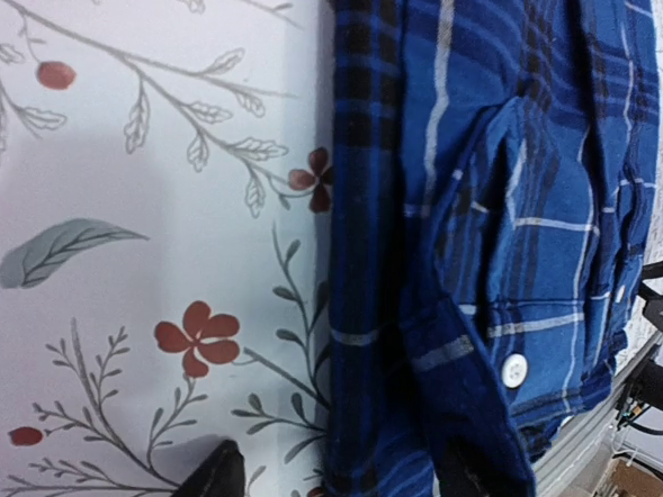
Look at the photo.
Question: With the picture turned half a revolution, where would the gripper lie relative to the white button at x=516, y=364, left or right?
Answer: right

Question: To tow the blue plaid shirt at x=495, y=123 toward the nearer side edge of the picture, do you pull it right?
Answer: yes

